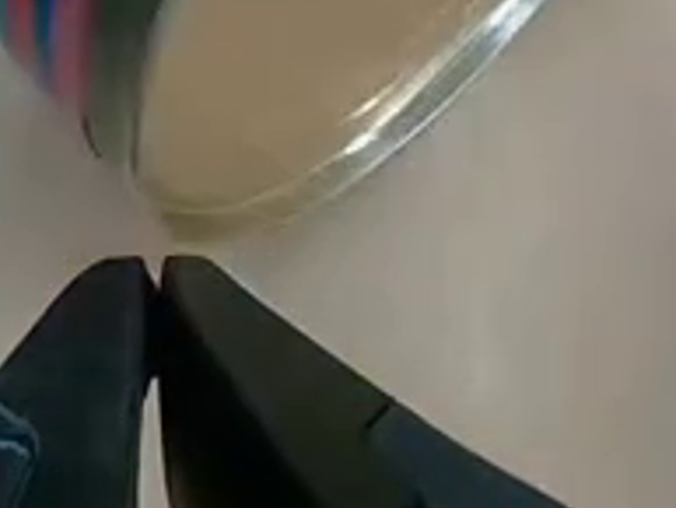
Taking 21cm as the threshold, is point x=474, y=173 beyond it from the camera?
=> No.
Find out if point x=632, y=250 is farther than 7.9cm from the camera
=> Yes.
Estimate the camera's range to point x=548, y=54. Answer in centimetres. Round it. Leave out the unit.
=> 16
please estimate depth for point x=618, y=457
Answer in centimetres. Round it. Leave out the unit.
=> 15
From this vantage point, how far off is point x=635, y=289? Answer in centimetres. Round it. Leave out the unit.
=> 16
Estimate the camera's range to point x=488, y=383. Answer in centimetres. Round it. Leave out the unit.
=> 16
